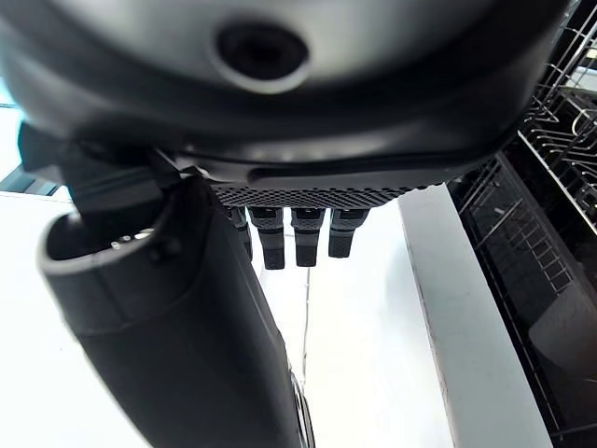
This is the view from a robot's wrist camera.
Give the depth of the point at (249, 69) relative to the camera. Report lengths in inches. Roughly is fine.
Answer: The depth is 2 in.
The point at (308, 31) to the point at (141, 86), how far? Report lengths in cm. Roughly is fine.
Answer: Somewhere around 3 cm.
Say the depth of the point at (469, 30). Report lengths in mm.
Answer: The camera is 44 mm from the point at (469, 30).
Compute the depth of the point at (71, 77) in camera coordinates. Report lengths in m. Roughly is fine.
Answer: That's 0.04 m.
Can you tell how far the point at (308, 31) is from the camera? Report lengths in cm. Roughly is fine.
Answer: I'd say 4 cm.
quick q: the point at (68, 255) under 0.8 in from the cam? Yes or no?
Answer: No.
